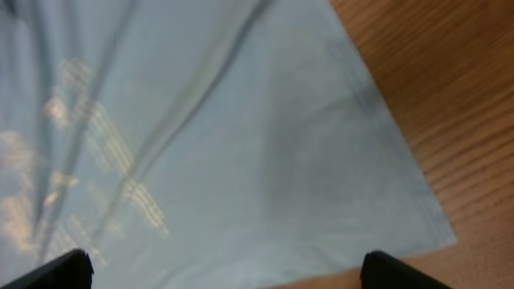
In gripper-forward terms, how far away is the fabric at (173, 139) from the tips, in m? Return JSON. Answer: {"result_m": 0.19}
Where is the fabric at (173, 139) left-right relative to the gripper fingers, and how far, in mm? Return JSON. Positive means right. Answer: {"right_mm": -52}
